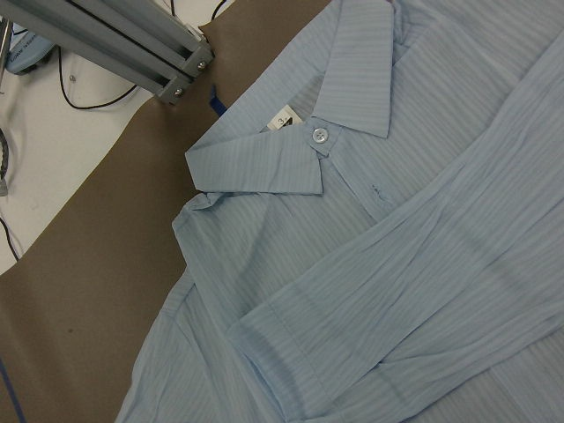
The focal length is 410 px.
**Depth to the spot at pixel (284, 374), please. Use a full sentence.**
The camera sees the spot at pixel (284, 374) at a depth of 12.2 inches.

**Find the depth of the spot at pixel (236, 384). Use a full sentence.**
The spot at pixel (236, 384) is at a depth of 13.4 inches.

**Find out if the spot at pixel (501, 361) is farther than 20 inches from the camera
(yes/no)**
no

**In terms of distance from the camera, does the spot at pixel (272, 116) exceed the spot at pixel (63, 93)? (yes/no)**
no

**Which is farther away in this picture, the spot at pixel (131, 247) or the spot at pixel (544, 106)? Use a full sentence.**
Depth comparison of the spot at pixel (131, 247) and the spot at pixel (544, 106): the farther is the spot at pixel (131, 247).

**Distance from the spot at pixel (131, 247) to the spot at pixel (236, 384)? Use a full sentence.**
A string stretched from the spot at pixel (236, 384) to the spot at pixel (131, 247) would measure 6.7 inches.

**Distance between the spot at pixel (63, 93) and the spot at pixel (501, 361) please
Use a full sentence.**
The Euclidean distance from the spot at pixel (63, 93) to the spot at pixel (501, 361) measures 26.3 inches.

